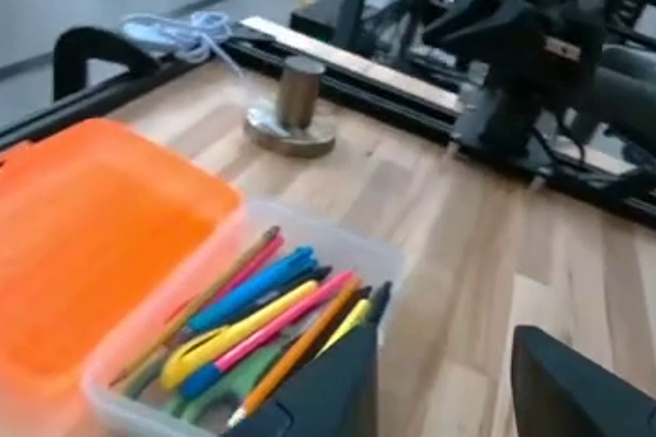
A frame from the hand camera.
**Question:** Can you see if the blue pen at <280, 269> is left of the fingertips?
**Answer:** Yes

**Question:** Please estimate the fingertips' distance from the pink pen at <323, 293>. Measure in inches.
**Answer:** ~12.8 in

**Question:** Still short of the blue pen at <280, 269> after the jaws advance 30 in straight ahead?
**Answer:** No

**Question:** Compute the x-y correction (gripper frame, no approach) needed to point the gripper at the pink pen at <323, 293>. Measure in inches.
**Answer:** 2.6 in left, 4.6 in down

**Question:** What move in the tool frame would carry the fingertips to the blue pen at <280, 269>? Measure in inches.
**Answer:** 3.8 in left, 4.0 in down, 12.0 in forward

